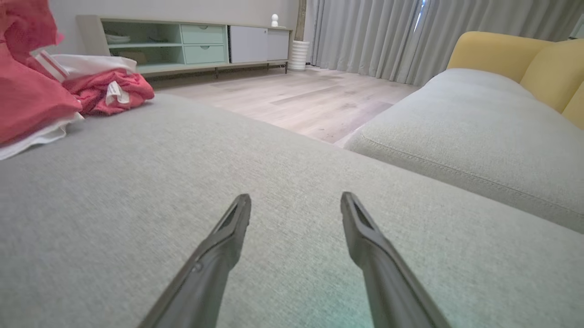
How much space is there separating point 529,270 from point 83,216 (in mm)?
306

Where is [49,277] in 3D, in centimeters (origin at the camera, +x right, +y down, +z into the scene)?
(-13.2, 5.2, 11.5)

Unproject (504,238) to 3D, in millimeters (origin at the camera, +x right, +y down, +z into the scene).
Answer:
(165, 44, 169)

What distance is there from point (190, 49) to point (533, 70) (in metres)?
2.632

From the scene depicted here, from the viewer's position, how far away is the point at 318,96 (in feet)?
6.659

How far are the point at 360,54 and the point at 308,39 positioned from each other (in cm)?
85.1

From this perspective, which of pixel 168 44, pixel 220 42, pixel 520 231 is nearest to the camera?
pixel 520 231

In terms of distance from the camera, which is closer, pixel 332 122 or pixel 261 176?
pixel 261 176

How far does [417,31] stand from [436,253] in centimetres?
357.9

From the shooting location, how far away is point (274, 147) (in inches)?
10.45

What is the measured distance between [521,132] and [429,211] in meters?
0.475

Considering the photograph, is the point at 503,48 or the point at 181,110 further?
the point at 503,48

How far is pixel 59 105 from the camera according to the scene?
0.777ft

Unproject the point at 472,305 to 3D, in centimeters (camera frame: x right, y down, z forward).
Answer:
(9.7, 6.7, 11.7)

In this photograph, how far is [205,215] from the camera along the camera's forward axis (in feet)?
0.521

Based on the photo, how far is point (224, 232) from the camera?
8.4 centimetres

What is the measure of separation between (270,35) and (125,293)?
9.249 ft

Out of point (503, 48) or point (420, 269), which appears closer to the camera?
point (420, 269)

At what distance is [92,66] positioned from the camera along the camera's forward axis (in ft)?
1.026

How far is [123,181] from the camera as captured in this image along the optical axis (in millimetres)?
185

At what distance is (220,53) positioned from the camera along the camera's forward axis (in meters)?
2.033

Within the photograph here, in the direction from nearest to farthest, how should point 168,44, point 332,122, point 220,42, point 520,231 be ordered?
1. point 520,231
2. point 332,122
3. point 168,44
4. point 220,42

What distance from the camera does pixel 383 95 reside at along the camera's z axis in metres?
2.307
